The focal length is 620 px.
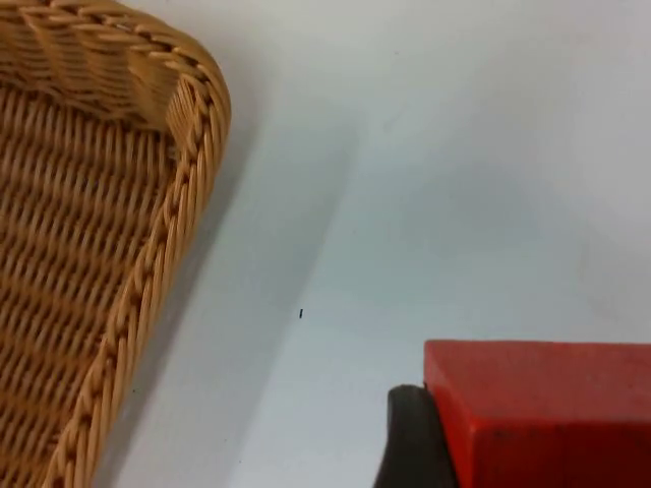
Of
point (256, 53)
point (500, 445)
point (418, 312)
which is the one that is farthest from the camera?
point (256, 53)

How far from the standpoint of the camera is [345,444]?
27.9cm

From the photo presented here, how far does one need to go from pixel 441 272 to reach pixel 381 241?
0.031m

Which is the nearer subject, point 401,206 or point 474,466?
point 474,466

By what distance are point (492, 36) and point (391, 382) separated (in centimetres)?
17.0

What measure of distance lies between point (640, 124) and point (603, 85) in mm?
24

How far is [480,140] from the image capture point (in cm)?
29.1

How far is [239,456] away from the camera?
0.925ft

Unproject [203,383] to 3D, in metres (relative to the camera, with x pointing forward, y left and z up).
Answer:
(0.287, 0.056, -0.057)

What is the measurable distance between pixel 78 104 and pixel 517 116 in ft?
0.670

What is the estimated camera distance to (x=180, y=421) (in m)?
0.286

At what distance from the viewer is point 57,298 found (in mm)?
286

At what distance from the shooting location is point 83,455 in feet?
0.737

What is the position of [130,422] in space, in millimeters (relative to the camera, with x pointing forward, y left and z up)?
(288, 89, -74)

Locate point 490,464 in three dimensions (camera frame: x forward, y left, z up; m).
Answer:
(0.081, -0.022, -0.026)

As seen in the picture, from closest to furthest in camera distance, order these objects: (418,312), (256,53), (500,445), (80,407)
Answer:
(500,445)
(80,407)
(418,312)
(256,53)

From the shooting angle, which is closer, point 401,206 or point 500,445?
point 500,445

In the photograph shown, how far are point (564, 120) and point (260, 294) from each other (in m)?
0.162

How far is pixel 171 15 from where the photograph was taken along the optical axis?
31.0 cm

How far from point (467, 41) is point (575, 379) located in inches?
9.34

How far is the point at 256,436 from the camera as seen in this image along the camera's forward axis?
0.927 ft

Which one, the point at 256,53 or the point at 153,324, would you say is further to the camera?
the point at 256,53

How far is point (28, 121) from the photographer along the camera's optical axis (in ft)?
0.972
